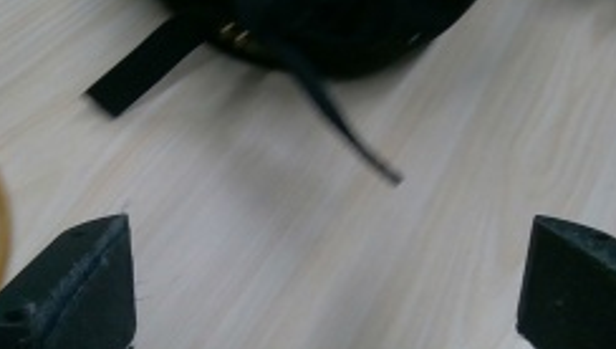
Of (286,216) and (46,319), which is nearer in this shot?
(46,319)

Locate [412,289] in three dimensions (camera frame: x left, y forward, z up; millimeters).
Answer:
(-38, 200, -42)

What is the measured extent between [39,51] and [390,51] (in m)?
0.16

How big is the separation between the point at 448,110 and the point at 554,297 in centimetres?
17.6

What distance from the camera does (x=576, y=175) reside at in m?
0.24

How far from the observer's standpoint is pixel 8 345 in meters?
0.06

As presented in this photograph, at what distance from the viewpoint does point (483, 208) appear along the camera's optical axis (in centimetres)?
22.6

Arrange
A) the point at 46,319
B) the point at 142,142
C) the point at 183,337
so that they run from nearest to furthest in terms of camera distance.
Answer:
the point at 46,319
the point at 183,337
the point at 142,142

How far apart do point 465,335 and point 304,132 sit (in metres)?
0.11

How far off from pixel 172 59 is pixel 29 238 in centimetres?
10.7

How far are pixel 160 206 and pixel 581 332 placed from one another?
161mm

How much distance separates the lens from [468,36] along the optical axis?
29.2 centimetres

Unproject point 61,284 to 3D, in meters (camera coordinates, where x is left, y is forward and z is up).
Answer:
(0.033, 0.071, -0.015)

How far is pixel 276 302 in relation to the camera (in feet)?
0.63

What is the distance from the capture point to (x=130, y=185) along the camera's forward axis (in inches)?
8.45

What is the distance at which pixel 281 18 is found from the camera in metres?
0.20

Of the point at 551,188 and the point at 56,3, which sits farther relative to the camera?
the point at 56,3

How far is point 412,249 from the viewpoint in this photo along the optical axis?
21.1cm

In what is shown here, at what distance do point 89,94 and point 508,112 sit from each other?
191mm

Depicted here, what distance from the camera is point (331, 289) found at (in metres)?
0.20

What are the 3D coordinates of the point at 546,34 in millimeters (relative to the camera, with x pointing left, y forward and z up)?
(-125, 300, 73)

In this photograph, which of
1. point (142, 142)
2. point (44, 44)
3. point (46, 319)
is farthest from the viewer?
point (44, 44)
